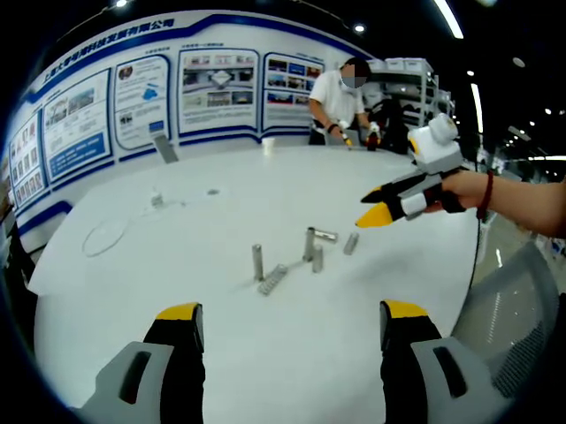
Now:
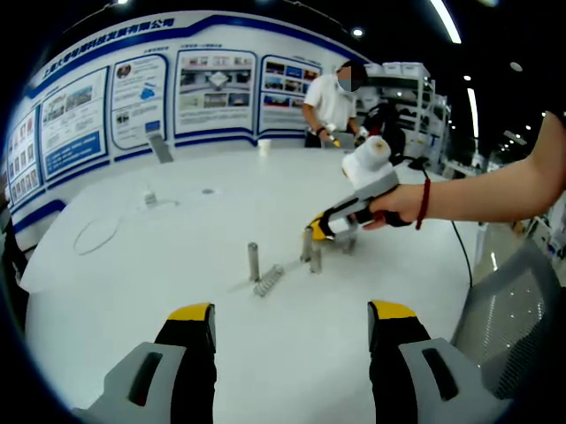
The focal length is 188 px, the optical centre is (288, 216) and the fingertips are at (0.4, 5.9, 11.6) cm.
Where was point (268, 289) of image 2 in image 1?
[272, 287]
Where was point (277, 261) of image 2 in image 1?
[280, 261]
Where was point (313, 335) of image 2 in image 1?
[315, 332]
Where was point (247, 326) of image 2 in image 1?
[251, 323]
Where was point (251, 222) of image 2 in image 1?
[256, 222]
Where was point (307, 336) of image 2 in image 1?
[309, 334]
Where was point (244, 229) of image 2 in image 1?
[248, 230]
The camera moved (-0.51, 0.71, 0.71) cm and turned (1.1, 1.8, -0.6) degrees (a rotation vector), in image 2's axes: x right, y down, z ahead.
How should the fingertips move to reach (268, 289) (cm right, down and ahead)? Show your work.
Match in image 1: (272, 287)
Lens distortion: small
Without the rotation = (272, 287) rotated by (-1.1, -1.8, 0.6) degrees = (265, 291)
Disparity in x = 265 - 268 = -3 px, too small to triangulate
Estimated depth: about 22.8 cm
Right of the camera: about -2.5 cm
Down from the camera: about 9.3 cm
Offset = (right, down, depth) - fingertips = (-2.5, 9.3, 22.8) - (0.4, 5.9, 11.6) = (-2.9, 3.4, 11.2) cm
Between the fingers? no
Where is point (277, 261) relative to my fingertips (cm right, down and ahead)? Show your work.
Match in image 1: (280, 261)
Lens distortion: small
Without the rotation = (280, 261) rotated by (-1.1, -1.8, 0.6) degrees = (274, 265)
Disparity in y = 265 - 261 = 4 px, too small to triangulate
Estimated depth: about 27.5 cm
Right of the camera: about -1.6 cm
Down from the camera: about 6.8 cm
Offset = (right, down, depth) - fingertips = (-1.6, 6.8, 27.5) - (0.4, 5.9, 11.6) = (-2.0, 0.9, 15.9) cm
Between the fingers? no
